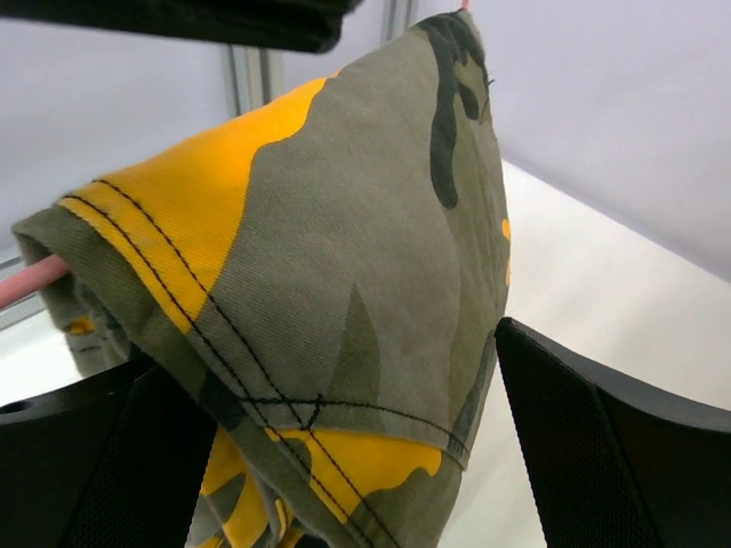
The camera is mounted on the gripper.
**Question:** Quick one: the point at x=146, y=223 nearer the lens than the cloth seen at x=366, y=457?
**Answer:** Yes

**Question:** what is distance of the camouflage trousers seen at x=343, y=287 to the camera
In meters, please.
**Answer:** It's about 0.133 m away.

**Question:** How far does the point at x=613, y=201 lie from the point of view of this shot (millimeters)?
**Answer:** 511 mm or so.

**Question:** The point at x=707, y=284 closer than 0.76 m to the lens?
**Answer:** Yes

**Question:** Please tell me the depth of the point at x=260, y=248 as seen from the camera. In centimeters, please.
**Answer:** Its depth is about 11.3 cm.

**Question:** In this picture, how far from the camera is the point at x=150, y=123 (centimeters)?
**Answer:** Close to 41.3 cm.

